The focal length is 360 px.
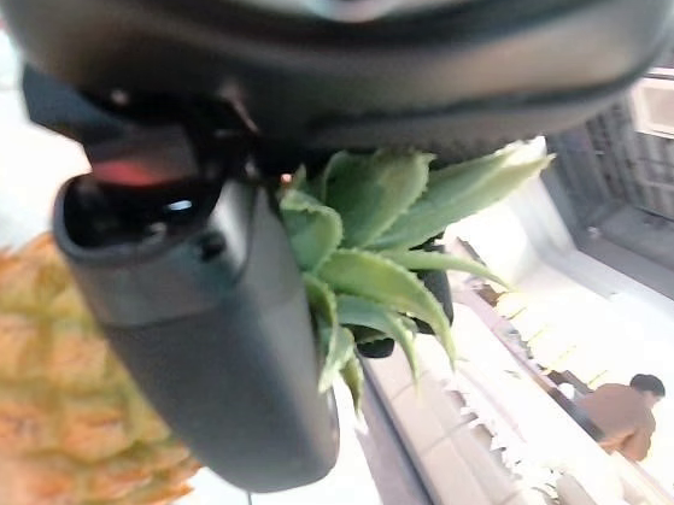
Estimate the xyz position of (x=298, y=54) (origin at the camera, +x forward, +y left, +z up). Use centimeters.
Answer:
(4.8, 0.5, 2.5)

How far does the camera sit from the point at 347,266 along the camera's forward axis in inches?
3.87

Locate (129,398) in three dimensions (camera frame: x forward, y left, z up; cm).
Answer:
(9.9, 5.8, -4.1)

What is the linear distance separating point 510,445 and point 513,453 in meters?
0.024

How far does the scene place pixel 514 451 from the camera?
106.3 cm

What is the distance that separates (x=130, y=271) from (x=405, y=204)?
2.44 inches

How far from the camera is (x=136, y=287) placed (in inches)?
2.47

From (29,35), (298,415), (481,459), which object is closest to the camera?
(29,35)

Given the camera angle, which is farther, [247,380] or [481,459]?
[481,459]

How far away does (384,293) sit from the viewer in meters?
0.103

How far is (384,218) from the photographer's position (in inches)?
3.65

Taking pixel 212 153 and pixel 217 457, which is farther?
pixel 217 457

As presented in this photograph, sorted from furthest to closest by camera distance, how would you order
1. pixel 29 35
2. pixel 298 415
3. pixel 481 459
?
pixel 481 459
pixel 298 415
pixel 29 35

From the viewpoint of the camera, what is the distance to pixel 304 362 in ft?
0.289

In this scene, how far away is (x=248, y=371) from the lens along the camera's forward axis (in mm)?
77

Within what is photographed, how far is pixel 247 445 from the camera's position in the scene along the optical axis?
0.297 feet

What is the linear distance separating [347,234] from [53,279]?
0.086 m

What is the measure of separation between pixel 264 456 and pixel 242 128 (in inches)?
3.23

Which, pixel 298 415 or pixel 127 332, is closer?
pixel 127 332

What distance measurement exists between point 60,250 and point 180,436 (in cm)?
5.4

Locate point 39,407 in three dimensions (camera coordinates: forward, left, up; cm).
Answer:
(9.4, 7.9, -4.1)

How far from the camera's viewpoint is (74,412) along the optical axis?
0.313ft

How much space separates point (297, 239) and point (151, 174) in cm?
3.7
